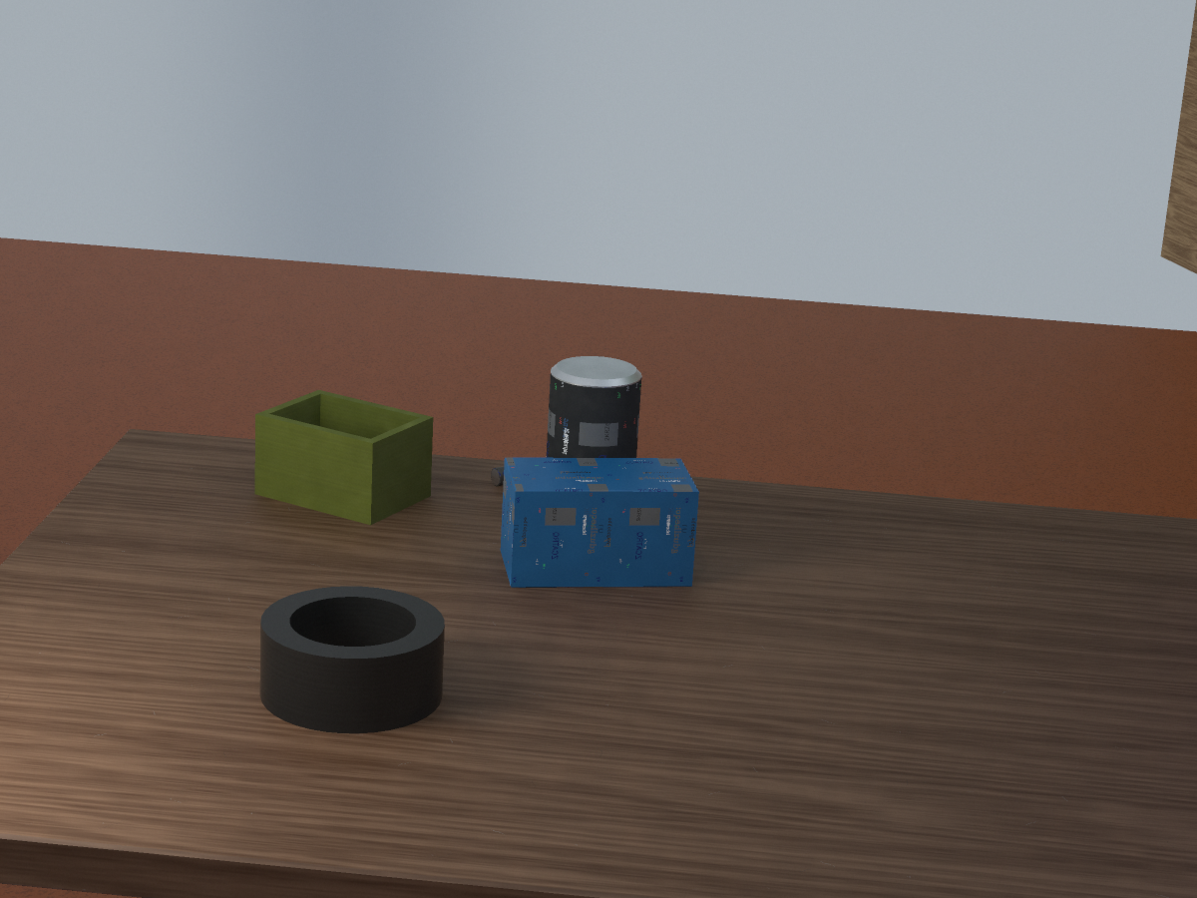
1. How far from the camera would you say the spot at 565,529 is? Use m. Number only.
1.55
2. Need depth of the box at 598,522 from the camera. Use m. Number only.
1.55
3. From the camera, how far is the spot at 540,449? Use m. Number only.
4.78
